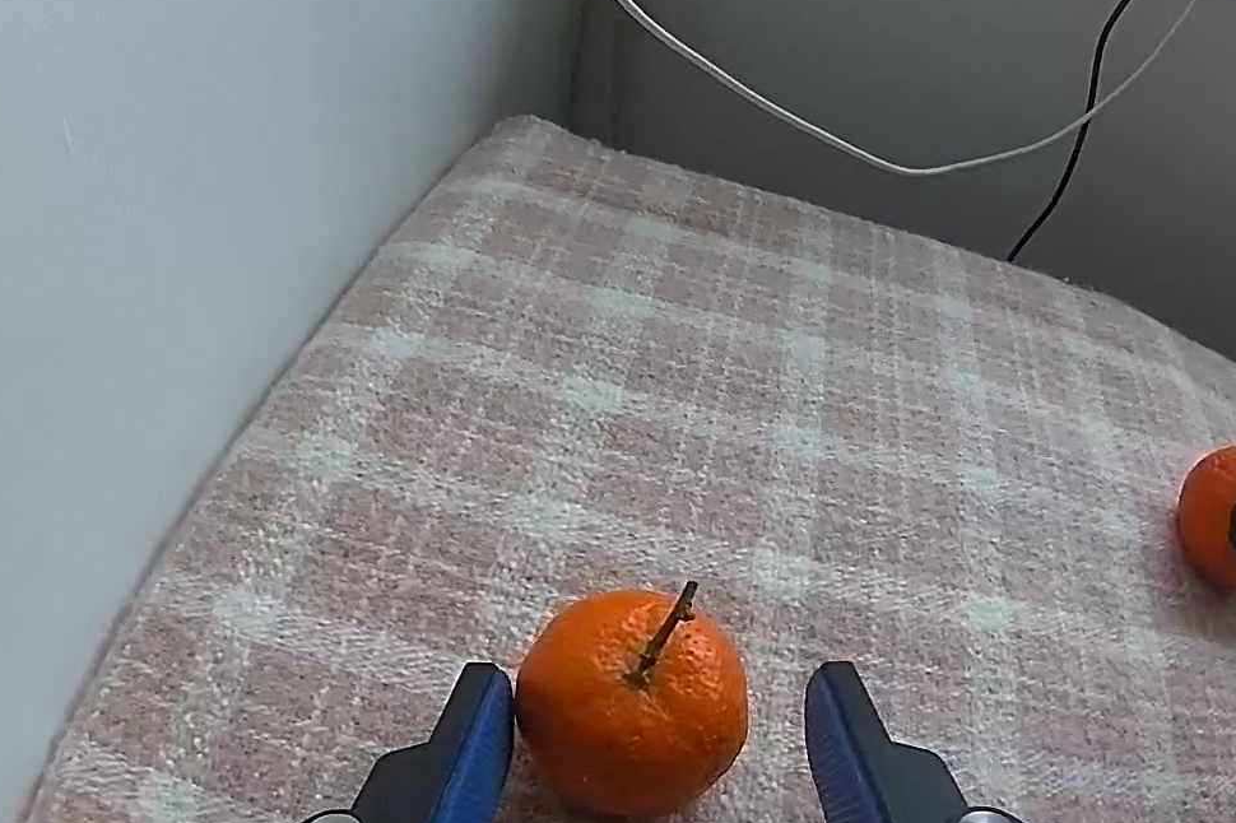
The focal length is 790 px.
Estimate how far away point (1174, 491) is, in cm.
20.3
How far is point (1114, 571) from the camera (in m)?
0.180
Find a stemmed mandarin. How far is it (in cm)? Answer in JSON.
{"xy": [631, 705], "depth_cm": 10.9}
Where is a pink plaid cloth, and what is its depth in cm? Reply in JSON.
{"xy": [803, 399], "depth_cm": 19.6}
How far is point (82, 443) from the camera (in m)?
0.106
